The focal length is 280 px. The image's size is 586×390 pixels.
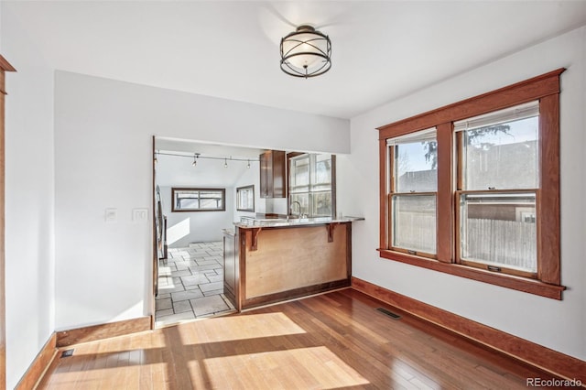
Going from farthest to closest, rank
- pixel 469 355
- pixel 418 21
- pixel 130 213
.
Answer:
pixel 130 213, pixel 469 355, pixel 418 21

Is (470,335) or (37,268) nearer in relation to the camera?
(37,268)

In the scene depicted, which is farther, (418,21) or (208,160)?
(208,160)

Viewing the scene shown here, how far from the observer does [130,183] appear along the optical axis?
2.84 m

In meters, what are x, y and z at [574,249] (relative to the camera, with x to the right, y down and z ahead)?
(2.10, 0.41, 2.06)

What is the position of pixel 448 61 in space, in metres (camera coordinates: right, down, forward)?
(1.41, -1.21, 2.50)

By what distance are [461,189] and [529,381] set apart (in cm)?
165

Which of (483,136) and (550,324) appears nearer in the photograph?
(550,324)

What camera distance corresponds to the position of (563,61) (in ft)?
6.93

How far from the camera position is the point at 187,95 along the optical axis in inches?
122

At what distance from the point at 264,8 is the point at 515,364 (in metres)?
3.29

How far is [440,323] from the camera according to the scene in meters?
2.95

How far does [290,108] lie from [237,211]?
18.8ft

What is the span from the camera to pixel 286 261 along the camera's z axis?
149 inches

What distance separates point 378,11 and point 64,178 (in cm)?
300

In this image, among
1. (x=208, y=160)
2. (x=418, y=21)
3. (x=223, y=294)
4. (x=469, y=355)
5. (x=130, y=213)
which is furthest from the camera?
(x=208, y=160)

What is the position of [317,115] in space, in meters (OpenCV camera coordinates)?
(0.35, -1.15, 4.00)

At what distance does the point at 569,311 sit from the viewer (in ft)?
6.83

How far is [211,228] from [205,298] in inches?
207

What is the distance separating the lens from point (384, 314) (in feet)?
10.7

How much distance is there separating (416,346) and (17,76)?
3788mm

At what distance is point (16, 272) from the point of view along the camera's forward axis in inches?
72.8

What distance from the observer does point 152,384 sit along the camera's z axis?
2.06 m
